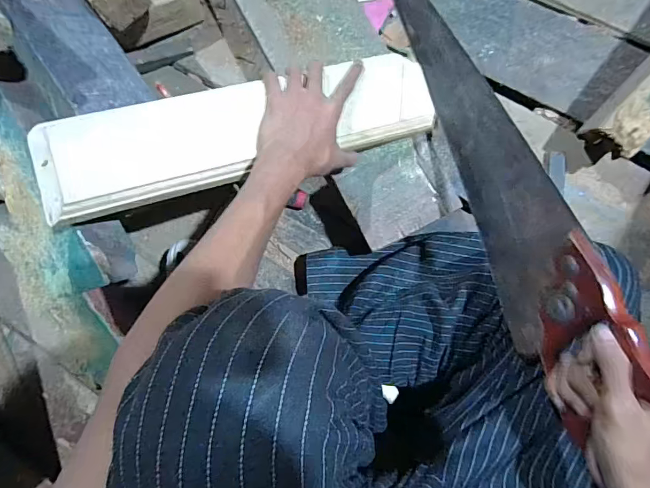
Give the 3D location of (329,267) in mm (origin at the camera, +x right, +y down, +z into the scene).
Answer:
(6, 33, 572)

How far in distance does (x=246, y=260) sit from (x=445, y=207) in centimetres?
29.1

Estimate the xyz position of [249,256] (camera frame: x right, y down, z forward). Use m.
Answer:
(-0.061, 0.010, 0.330)

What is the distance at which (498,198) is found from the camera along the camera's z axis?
1.377 feet

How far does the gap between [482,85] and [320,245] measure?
30.9 centimetres

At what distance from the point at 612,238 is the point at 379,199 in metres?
0.334

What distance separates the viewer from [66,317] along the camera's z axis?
59.4 centimetres

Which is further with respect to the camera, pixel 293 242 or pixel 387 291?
pixel 293 242

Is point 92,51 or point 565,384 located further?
point 92,51

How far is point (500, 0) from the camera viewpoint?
0.609 meters

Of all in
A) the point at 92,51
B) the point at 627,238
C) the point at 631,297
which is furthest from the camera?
the point at 627,238

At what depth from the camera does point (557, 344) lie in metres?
0.361

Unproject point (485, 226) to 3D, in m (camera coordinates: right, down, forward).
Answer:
(0.172, -0.019, 0.435)

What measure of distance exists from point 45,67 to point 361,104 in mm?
365

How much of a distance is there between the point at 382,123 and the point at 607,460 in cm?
37.9

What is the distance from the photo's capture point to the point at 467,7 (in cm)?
61.5

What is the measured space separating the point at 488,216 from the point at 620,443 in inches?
8.85

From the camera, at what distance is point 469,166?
0.450m

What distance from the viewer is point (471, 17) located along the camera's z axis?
614mm

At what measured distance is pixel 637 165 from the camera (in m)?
0.570

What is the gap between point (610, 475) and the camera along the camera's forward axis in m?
0.305

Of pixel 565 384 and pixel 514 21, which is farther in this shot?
pixel 514 21

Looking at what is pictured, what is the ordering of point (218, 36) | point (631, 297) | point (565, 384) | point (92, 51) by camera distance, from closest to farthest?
point (565, 384) → point (631, 297) → point (92, 51) → point (218, 36)
